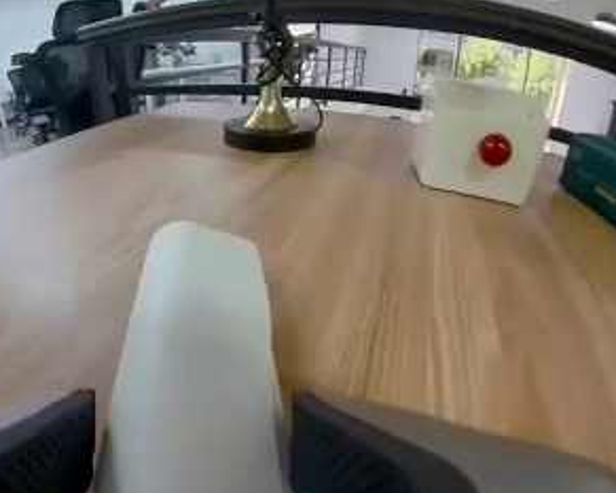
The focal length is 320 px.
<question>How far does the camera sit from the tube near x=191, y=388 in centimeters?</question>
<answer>9.0</answer>
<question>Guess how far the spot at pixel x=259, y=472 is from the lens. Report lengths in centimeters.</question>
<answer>8.1</answer>
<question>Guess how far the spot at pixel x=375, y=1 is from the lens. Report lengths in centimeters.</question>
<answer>63.1</answer>
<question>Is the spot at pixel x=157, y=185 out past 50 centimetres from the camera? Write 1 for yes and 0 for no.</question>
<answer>0</answer>
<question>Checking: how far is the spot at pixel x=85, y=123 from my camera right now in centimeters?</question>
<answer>121.4</answer>
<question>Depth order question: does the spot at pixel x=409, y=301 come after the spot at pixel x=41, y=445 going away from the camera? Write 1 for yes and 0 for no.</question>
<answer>1</answer>
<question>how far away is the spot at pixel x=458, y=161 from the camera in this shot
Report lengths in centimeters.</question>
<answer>33.4</answer>
